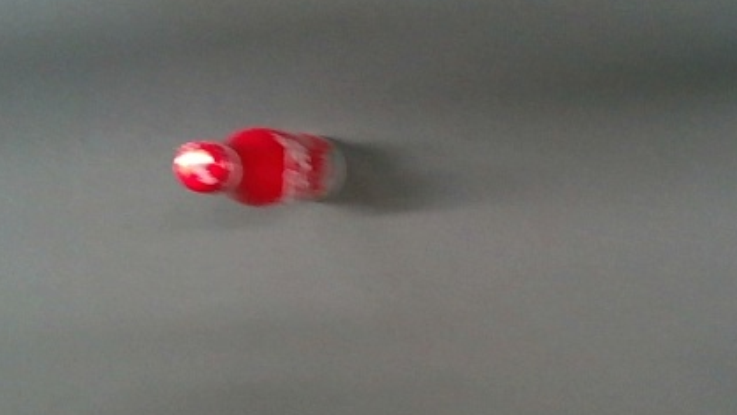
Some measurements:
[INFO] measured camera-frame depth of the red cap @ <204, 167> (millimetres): 360
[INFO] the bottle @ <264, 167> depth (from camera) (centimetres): 40
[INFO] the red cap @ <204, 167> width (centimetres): 4
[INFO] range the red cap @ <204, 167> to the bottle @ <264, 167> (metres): 0.05
